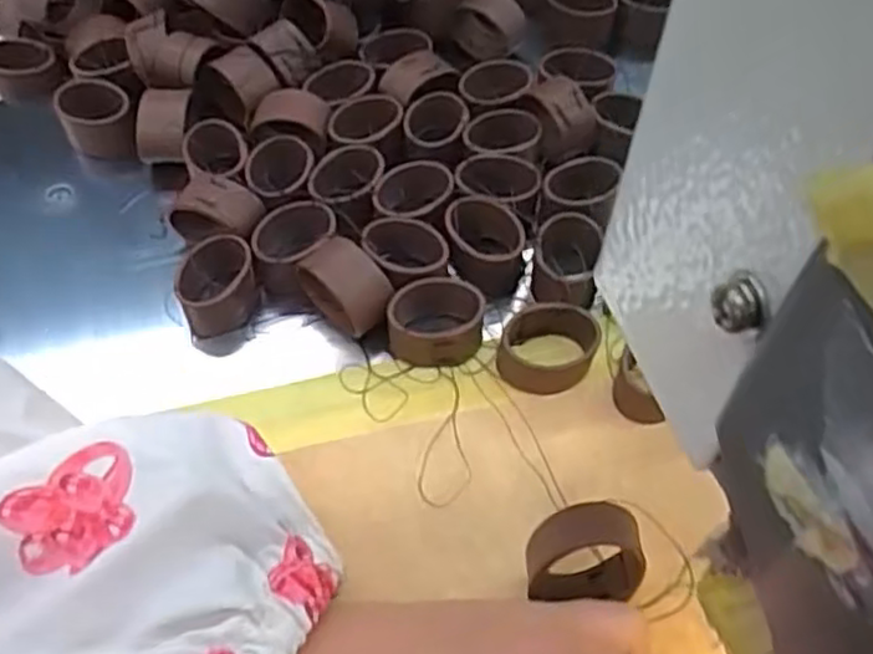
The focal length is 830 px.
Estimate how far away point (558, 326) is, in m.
0.26
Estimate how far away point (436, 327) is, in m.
0.27
